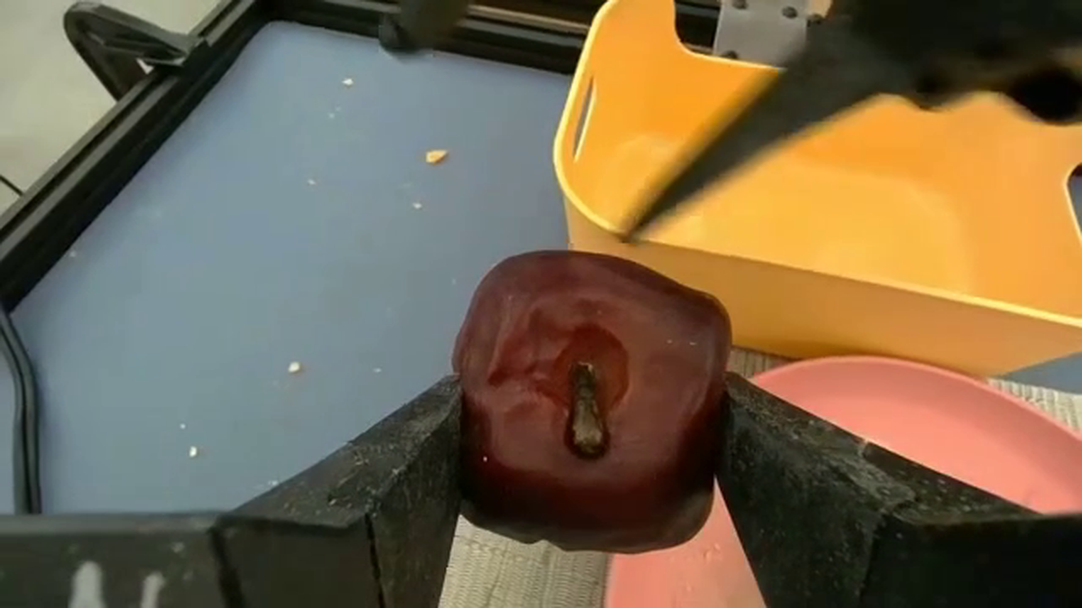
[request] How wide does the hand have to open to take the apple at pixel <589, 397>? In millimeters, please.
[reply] I'd say 47 millimeters.
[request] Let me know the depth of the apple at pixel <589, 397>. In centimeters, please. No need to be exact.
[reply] 10 centimeters, roughly.
